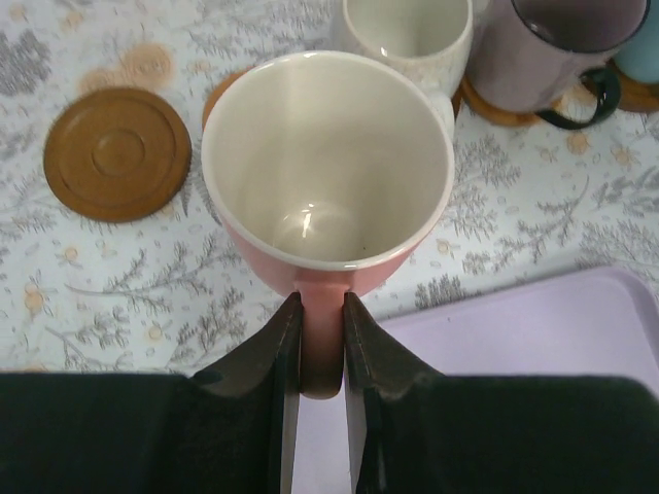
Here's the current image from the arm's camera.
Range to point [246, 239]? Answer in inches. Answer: Close to 4.7 inches.
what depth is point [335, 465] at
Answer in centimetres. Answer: Approximately 27.5 centimetres.
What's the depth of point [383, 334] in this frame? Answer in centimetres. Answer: I'd say 10.3 centimetres.
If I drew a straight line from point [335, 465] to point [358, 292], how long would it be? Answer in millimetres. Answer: Straight line: 184 millimetres.
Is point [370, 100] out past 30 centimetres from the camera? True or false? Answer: False.
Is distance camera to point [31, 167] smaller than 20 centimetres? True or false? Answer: False.
